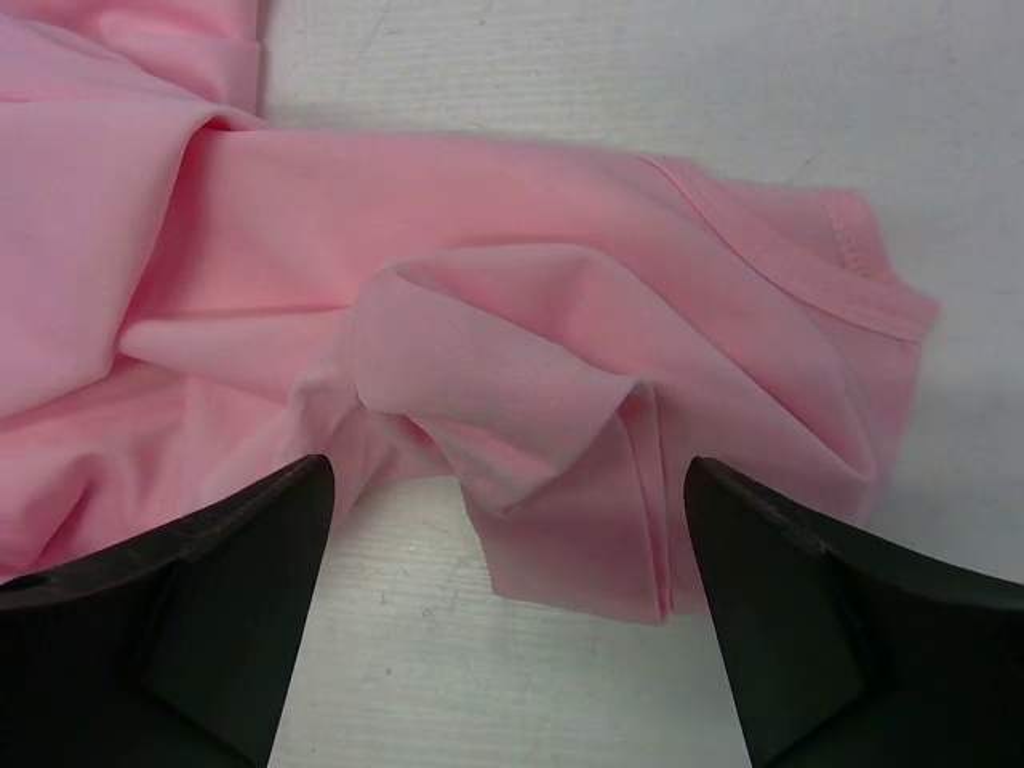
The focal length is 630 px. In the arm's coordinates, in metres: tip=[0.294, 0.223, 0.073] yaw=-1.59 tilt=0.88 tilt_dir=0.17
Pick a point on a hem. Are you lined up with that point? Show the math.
Hem: pixel (578, 479)
Spot straight below the gripper: (501, 458)
Error right in the image ≈ 0.017 m
Error up in the image ≈ -0.008 m
Image right, in the arm's axes = (cos(yaw), sin(yaw)) = (cos(-1.59), sin(-1.59)) = (-0.019, -1.000)
Image up, in the arm's axes = (-sin(yaw), cos(yaw)) = (1.000, -0.019)
Move = error right × image right + error up × image up = 0.017 × (-0.019, -1.000) + (-0.008) × (1.000, -0.019) = (-0.008, -0.017) m
New position = tip + move = (0.294, 0.223) + (-0.008, -0.017) = (0.286, 0.206) m
Length of the move = √((-0.008)² + (-0.017)²) = 0.019 m
Lined up (within 0.02 m)? 0.019 < 0.02, so yes
